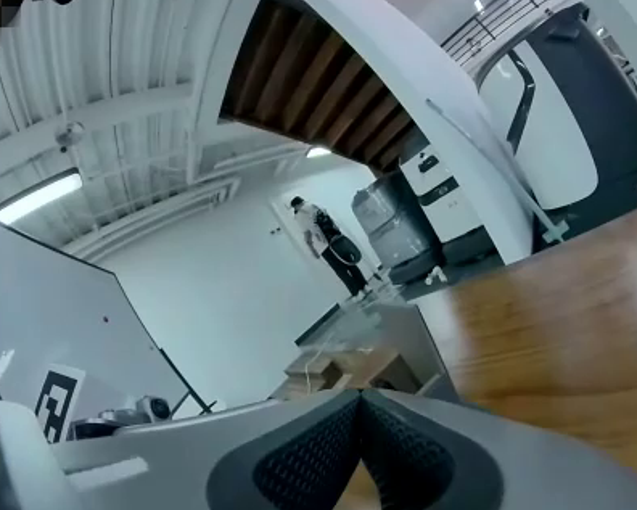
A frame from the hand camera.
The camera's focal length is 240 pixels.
(1) the depth at pixel 417,205?
Solution: The estimated depth of pixel 417,205 from the camera is 7.2 feet.
(2) For this image, determine the depth of pixel 227,152.
Solution: The camera is separated from pixel 227,152 by 9.2 feet.
(3) Which lies at the greater depth: pixel 254,86 or pixel 404,338?
Solution: Out of pixel 254,86 and pixel 404,338, the one further from the camera is pixel 254,86.
(4) Which one is less deep in the scene, pixel 256,398 or pixel 412,263?
Solution: Of pixel 256,398 and pixel 412,263, the camera is closer to pixel 412,263.
(5) What's the distance between pixel 412,263 and pixel 417,205?
Solution: The segment joining pixel 412,263 and pixel 417,205 has a length of 1.9 feet.
(6) From where this photo was taken, how far away is pixel 219,253?
Solution: In camera coordinates, pixel 219,253 has a depth of 10.6 feet.
